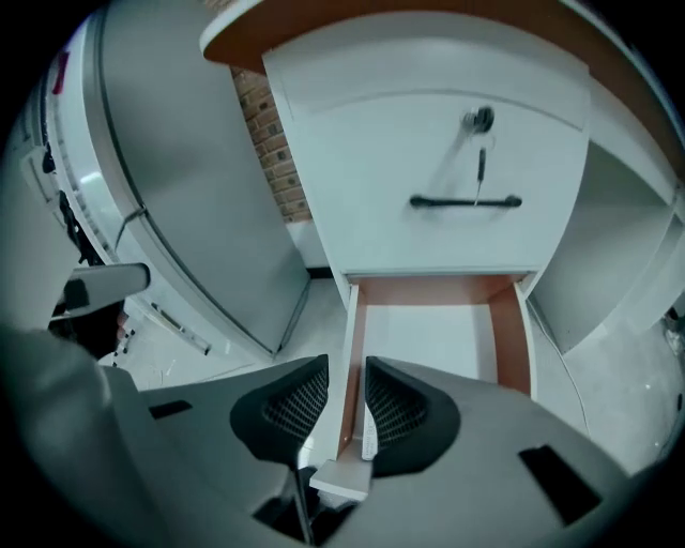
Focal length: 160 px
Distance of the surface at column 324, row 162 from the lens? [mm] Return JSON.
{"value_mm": 150}
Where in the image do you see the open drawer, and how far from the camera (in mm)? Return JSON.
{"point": [434, 333], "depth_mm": 308}
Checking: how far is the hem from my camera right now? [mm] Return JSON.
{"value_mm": null}
